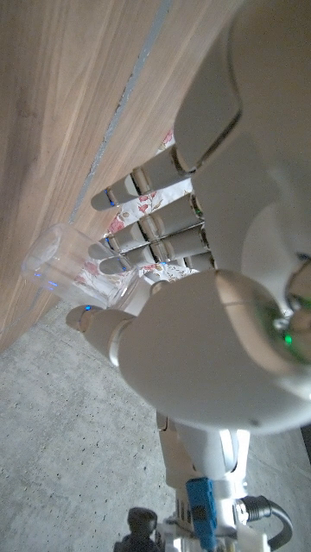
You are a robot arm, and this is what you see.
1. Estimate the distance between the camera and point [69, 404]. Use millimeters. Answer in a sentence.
Seen from the camera, point [69, 404] lies at a depth of 639 mm.
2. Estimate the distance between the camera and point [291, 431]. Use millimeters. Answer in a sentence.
The estimated depth of point [291, 431] from the camera is 1151 mm.
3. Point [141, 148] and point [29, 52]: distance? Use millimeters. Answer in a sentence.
Measured in 3D, the distance from point [141, 148] to point [29, 52] is 287 mm.
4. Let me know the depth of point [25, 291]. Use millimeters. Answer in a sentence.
Point [25, 291] sits 399 mm from the camera.
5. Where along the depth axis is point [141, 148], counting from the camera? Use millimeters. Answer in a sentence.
Point [141, 148] appears at a camera distance of 377 mm.
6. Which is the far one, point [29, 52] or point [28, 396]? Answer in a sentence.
Checking point [29, 52] against point [28, 396], the farther from the camera turns out to be point [28, 396].
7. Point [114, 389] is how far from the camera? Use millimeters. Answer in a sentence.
In camera coordinates, point [114, 389] has a depth of 743 mm.
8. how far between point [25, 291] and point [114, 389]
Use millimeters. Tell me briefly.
Straight-line distance, point [25, 291] to point [114, 389]: 536 mm.
